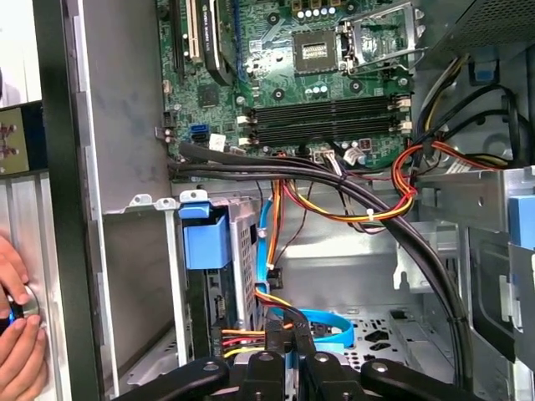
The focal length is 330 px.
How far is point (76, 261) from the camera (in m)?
0.194
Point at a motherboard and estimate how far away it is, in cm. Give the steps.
Position in the image: (302, 78)
Opposite edges: (163, 83), (411, 83)
Size in the image = 411 - 163 = 248 px
Real size ≈ 24.6 cm
Distance = focal length · real size / size in the image = 330 · 24.6 / 248 = 32.7 cm
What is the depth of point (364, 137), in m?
0.321
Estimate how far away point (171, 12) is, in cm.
33.7
